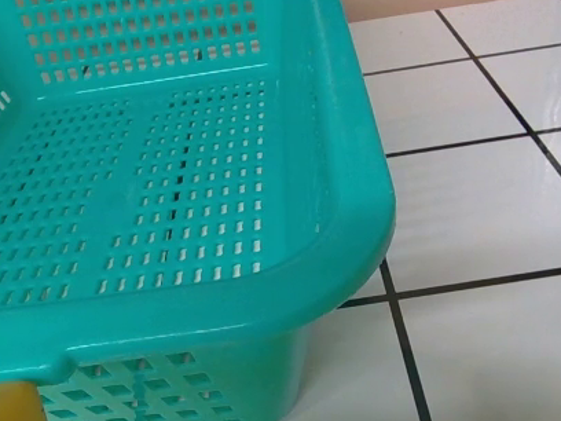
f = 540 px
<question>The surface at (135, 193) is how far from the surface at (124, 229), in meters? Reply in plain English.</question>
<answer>The direct distance between the surface at (124, 229) and the surface at (135, 193) works out to 0.030m.</answer>
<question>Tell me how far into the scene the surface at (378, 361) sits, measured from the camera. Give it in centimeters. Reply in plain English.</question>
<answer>The surface at (378, 361) lies at roughly 20.3cm from the camera.</answer>
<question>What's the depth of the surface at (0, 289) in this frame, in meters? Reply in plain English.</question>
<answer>In camera coordinates, the surface at (0, 289) has a depth of 0.263m.</answer>
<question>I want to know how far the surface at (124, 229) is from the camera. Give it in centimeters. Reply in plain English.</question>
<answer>The surface at (124, 229) is at a depth of 28.3cm.</answer>
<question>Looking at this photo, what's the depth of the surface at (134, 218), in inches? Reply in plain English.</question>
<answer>In this image, the depth of the surface at (134, 218) is roughly 11.4in.</answer>
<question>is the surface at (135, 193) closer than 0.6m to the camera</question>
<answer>Yes.</answer>
